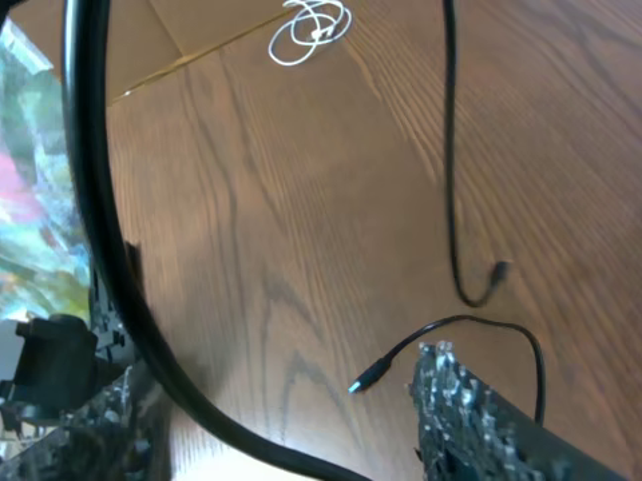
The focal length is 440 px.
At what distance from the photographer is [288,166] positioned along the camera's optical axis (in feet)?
1.904

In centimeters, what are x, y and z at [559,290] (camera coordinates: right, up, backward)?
(21.8, -4.6, -42.0)

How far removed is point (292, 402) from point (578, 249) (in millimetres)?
312

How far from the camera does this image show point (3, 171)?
2.702ft

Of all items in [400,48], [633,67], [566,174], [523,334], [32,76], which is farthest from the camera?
[32,76]

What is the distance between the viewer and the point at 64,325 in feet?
1.196

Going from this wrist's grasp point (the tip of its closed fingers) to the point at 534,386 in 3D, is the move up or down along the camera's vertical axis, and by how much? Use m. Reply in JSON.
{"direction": "down", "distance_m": 0.090}

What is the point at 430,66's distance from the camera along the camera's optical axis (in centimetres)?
60.2

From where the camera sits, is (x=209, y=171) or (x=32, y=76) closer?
(x=209, y=171)

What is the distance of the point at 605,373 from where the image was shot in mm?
379

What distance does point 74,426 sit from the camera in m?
0.061

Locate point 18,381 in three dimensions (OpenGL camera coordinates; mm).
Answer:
(-242, -113, -323)

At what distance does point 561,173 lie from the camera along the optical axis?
18.79 inches

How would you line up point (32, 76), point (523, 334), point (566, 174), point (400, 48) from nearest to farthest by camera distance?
point (523, 334) < point (566, 174) < point (400, 48) < point (32, 76)

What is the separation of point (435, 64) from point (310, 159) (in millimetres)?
215

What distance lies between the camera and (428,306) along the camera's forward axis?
1.450 ft

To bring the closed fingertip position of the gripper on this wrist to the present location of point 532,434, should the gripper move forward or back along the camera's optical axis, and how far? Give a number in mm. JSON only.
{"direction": "back", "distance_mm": 32}

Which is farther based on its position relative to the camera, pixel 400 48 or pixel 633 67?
pixel 400 48

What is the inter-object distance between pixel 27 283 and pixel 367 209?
1.048m

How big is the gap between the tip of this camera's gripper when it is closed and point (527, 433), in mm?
50

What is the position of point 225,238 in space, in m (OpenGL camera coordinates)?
(-0.123, 0.003, -0.549)

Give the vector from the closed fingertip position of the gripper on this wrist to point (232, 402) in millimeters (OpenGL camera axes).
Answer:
(-83, -134, -348)

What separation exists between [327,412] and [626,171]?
15.00 inches

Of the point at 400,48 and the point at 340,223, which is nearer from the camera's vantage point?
the point at 340,223

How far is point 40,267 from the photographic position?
1077mm

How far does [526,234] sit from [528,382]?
0.479 ft

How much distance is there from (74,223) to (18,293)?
33.3 centimetres
